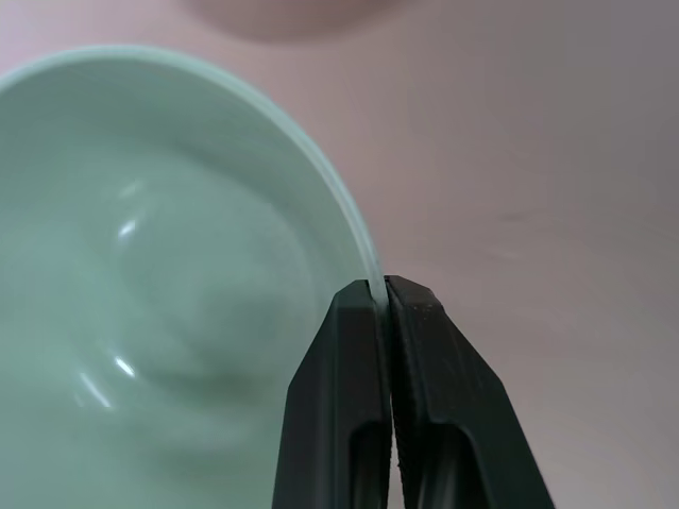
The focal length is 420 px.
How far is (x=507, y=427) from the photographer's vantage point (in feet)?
0.196

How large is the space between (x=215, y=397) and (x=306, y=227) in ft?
0.211

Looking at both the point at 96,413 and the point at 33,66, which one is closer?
the point at 33,66

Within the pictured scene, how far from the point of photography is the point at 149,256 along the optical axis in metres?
0.133

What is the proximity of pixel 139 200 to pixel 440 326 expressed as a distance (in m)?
0.101

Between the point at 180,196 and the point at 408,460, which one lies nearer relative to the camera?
the point at 408,460

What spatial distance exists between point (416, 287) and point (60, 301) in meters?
0.119

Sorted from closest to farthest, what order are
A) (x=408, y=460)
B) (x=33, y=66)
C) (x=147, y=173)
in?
(x=408, y=460)
(x=33, y=66)
(x=147, y=173)

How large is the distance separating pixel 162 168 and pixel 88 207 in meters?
0.029

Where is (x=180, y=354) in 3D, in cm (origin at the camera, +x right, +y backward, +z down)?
(-5.2, -13.6, 3.3)

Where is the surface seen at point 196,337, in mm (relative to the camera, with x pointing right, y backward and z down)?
(-46, -134, 27)

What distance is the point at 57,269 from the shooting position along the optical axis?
0.133 metres

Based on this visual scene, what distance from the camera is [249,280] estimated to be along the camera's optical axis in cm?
12.7

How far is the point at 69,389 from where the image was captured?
0.136 metres

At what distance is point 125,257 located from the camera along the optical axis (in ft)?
0.442

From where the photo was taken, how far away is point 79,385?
0.451 feet

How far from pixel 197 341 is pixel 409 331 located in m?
0.086

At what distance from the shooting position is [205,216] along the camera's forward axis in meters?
0.126

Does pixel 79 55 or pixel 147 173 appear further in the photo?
pixel 147 173

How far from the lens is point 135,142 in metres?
0.114

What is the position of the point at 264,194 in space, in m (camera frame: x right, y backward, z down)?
(-0.021, -0.119, -0.017)

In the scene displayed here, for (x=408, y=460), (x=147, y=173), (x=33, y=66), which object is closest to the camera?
(x=408, y=460)
